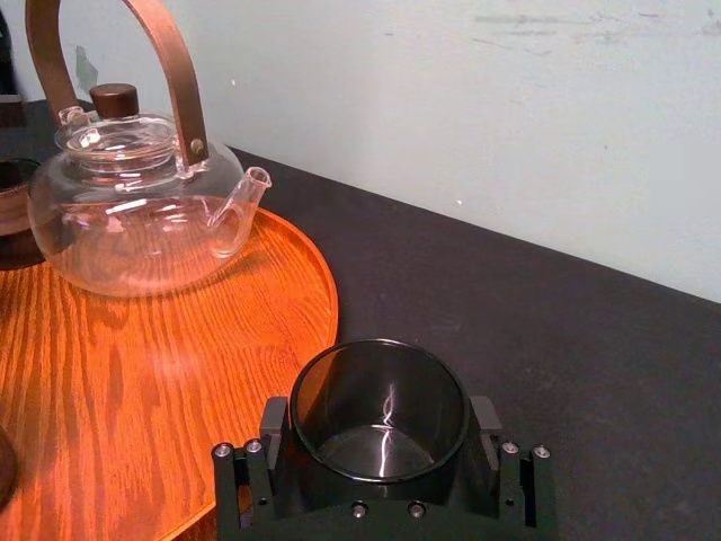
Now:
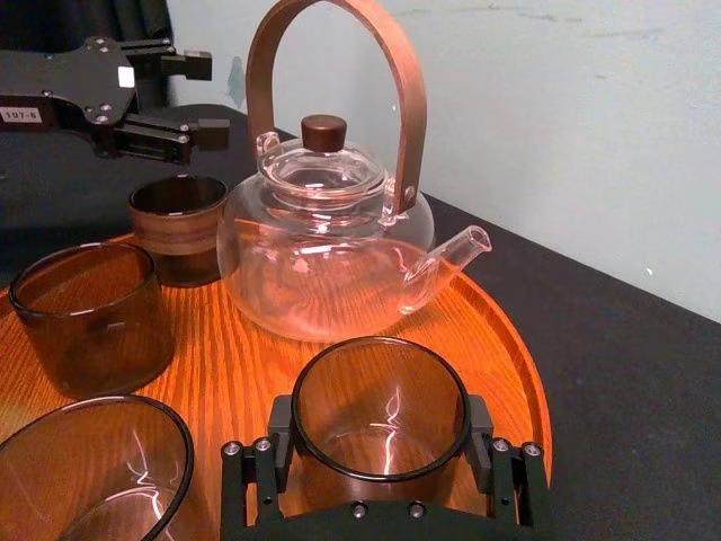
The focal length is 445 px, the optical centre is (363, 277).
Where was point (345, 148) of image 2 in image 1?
[141, 111]
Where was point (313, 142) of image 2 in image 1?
[106, 109]
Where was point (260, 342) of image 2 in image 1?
[88, 304]
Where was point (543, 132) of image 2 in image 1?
[356, 89]
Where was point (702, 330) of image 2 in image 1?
[495, 243]
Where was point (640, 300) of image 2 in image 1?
[450, 227]
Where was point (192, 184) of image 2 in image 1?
[7, 167]
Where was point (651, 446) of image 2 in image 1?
[432, 334]
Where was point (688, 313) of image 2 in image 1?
[487, 232]
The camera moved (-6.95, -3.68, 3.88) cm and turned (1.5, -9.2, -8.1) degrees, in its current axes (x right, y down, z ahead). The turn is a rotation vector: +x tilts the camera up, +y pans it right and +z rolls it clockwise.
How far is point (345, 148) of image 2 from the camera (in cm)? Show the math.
In image 1: (141, 111)
Lens distortion: small
With the camera's turn undone = (141, 111) rotated by (-1.5, 9.2, 8.1) degrees = (248, 111)
Disparity in x = 248 - 345 = -97 px
Pixels from centre = 248 - 363 = -115 px
Depth = (focal length · move right - pixels from centre · move ahead) / disparity = (445 · (-6.95) - (-115) · 3.88) / (-97) = (-3092.75 - (-446.2)) / (-97) = -2646.55 / (-97) = 27.3 cm
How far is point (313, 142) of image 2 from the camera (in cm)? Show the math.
In image 1: (106, 109)
Lens distortion: small
With the camera's turn undone = (106, 109) rotated by (-1.5, 9.2, 8.1) degrees = (218, 106)
Disparity in x = 218 - 313 = -95 px
Pixels from centre = 218 - 363 = -145 px
Depth = (focal length · move right - pixels from centre · move ahead) / disparity = (445 · (-6.95) - (-145) · 3.88) / (-95) = (-3092.75 - (-562.6)) / (-95) = -2530.15 / (-95) = 26.6 cm
